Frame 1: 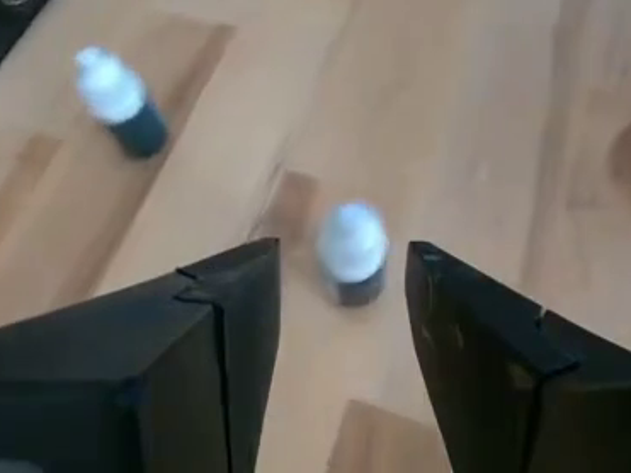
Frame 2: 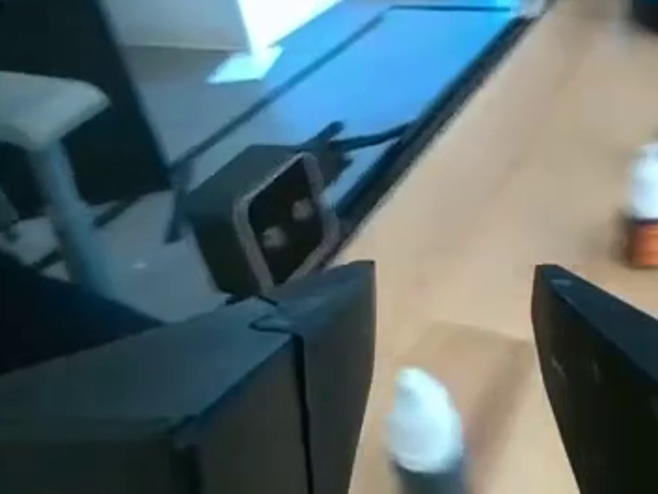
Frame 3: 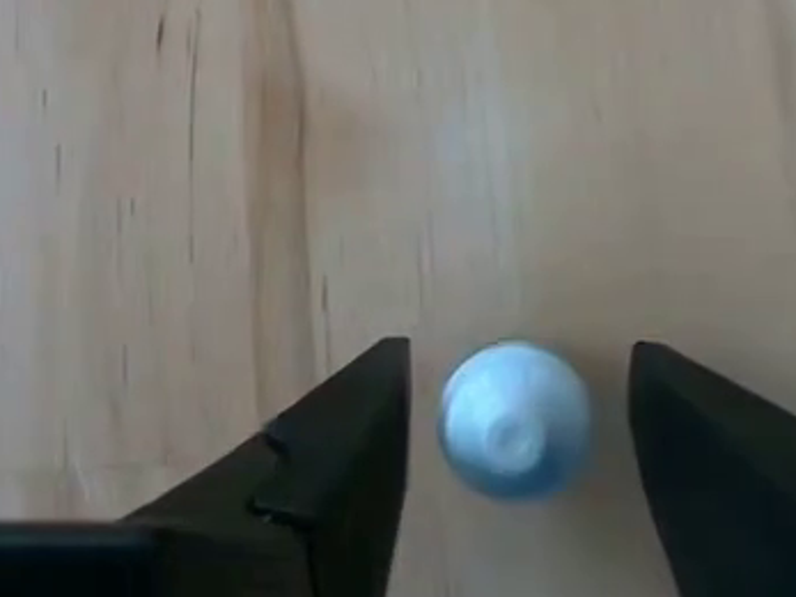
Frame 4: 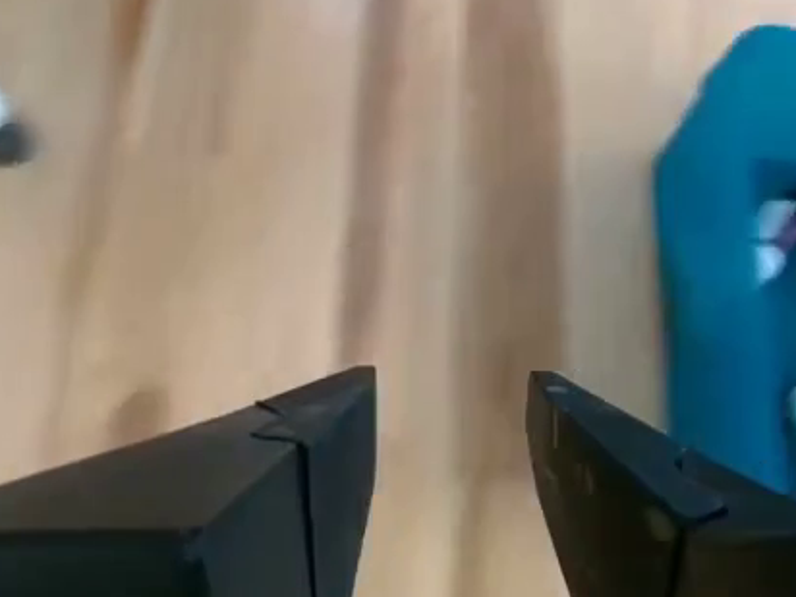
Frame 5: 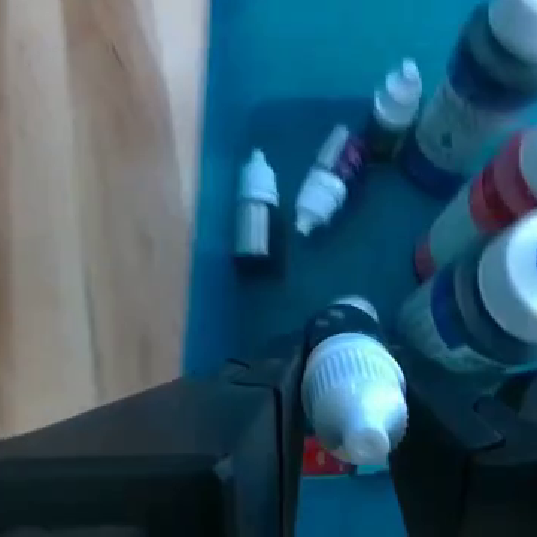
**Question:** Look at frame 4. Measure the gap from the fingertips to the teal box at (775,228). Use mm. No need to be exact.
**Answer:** 199

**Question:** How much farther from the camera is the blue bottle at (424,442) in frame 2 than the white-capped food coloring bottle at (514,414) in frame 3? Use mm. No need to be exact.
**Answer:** 74

